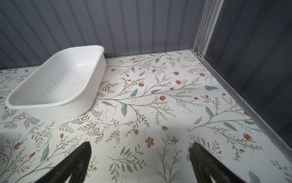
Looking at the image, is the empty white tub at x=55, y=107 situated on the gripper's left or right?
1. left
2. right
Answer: 1.
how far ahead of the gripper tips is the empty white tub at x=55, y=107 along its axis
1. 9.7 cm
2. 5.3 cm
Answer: 1.
